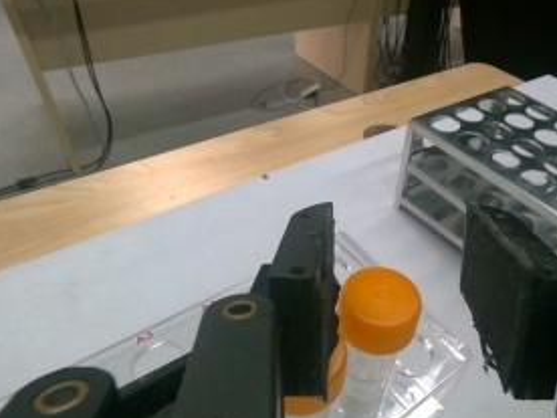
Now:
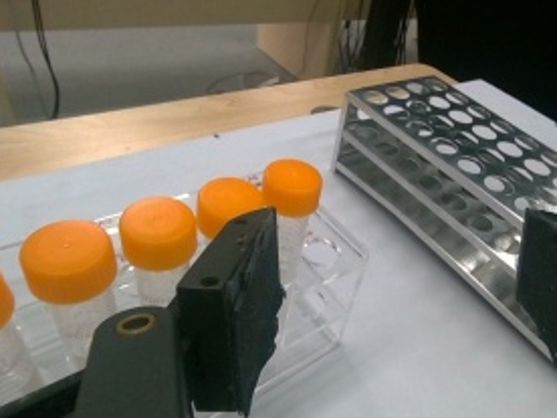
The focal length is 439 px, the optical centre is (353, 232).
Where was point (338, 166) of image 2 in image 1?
[402, 202]
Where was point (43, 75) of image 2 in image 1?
[95, 106]
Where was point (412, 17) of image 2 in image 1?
[455, 5]
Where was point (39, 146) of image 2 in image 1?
[83, 204]
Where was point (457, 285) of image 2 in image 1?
out of view
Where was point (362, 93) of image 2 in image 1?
[428, 120]
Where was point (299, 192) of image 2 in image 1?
[394, 324]
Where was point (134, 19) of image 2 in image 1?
[175, 42]
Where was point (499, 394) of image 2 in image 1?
out of view
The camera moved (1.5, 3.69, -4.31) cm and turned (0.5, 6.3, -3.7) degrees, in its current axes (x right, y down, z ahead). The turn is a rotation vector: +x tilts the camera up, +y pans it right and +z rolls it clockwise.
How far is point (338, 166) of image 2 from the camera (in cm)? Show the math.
Match in image 1: (402, 202)
Lens distortion: small
With the camera's turn undone = (402, 202) rotated by (-0.5, -6.3, 3.7) degrees = (355, 208)
Shift in y = 208 - 166 = 42 px
Pixels from centre = 208 - 232 = -24 px
Depth = (focal length * move down - pixels from centre * move ahead) / shift = (439 * 3.69 - (-24) * (-4.31)) / 42 = (1619.91 - 103.44) / 42 = 1516.47 / 42 = 36.1 cm
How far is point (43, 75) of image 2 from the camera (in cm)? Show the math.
Match in image 1: (95, 106)
Lens distortion: small
With the camera's turn undone = (95, 106) rotated by (-0.5, -6.3, 3.7) degrees = (36, 82)
Shift in x = 36 - 43 = -7 px, too small to triangulate
Depth by eye ≈ 162.7 cm
